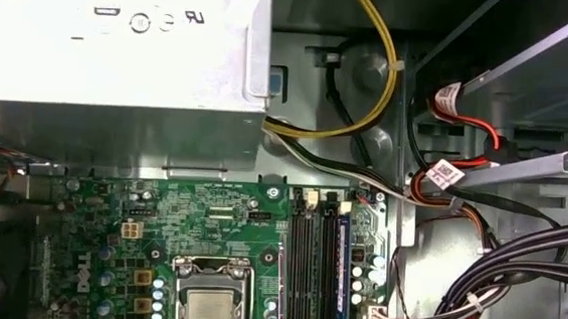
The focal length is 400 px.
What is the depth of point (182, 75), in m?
0.125
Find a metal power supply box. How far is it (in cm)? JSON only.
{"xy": [125, 69], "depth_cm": 12.4}
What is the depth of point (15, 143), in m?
0.195
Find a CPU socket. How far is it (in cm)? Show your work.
Location: (214, 286)
Edge pixels: (176, 310), (248, 310)
Size in pixels = 248 − 176 = 72 px
Actual size ≈ 4.7 cm
Depth = focal length × actual size / size in pixels = 400 × 4.7 / 72 = 26.1 cm
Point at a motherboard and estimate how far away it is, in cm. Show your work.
Location: (183, 283)
Edge pixels: (41, 306), (351, 317)
Size in pixels = √((351 − 41)² + (317 − 306)²) = 310 px
Actual size ≈ 19.9 cm
Depth = focal length × actual size / size in pixels = 400 × 19.9 / 310 = 25.7 cm
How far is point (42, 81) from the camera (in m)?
0.122
